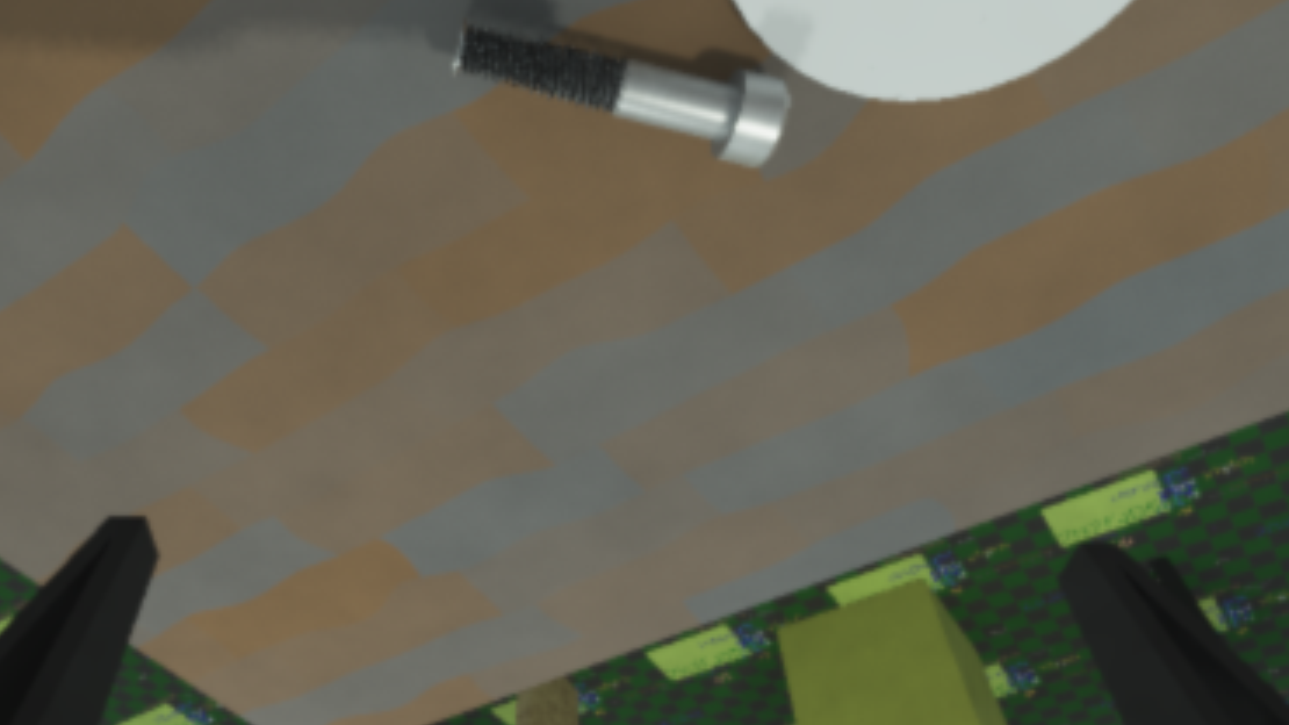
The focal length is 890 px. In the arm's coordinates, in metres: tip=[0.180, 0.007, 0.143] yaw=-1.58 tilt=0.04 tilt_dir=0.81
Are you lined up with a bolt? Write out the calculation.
Bolt: pixel (639, 92)
Spot straight below the gripper: (592, 94)
Error right in the image ≈ 0.009 m
Error up in the image ≈ 0.008 m
Image right, in the arm's axes = (cos(yaw), sin(yaw)) = (cos(-1.58), sin(-1.58)) = (-0.009, -1.000)
Image up, in the arm's axes = (-sin(yaw), cos(yaw)) = (1.000, -0.009)
Move = error right * image right + error up * image up = 0.009 * (-0.009, -1.000) + 0.008 * (1.000, -0.009) = (0.008, -0.009) m
New position = tip + move = (0.180, 0.007) + (0.008, -0.009) = (0.188, -0.002) m
Distance to move = sqrt(0.008^2 + (-0.009)^2) = 0.012 m
Lined up (within 0.02 m)? 0.012 < 0.02, so yes
